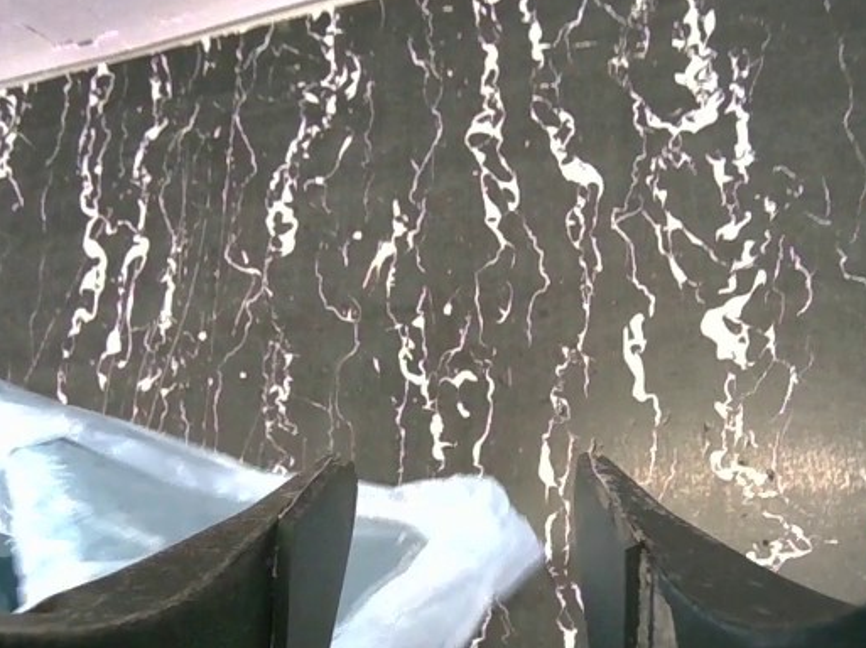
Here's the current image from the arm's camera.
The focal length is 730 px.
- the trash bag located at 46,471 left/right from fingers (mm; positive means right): -111
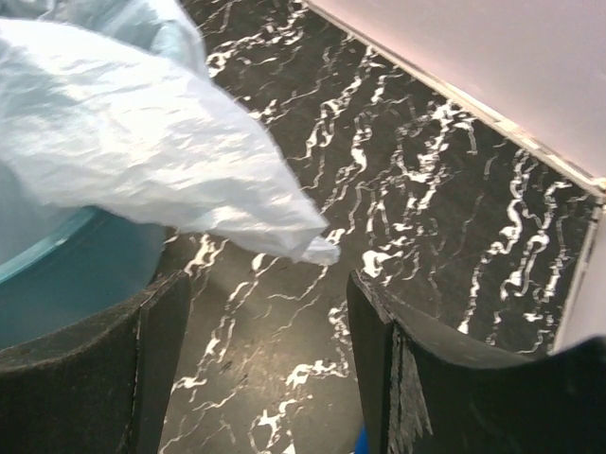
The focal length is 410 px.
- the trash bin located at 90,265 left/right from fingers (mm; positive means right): -80
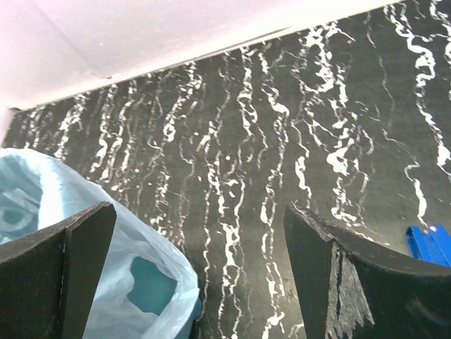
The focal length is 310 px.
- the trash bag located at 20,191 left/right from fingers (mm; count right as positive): -199
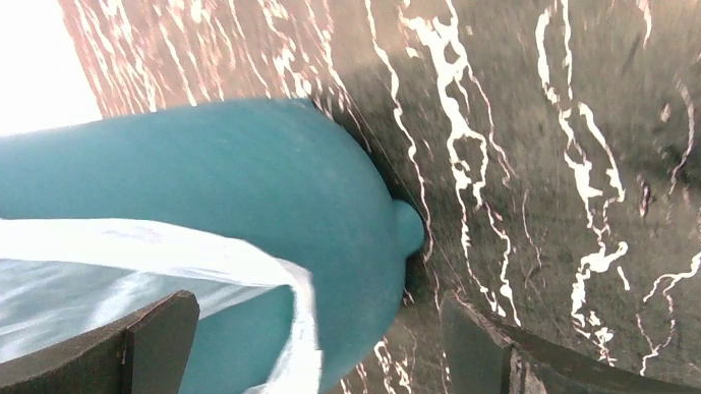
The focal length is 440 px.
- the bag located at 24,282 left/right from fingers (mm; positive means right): -91
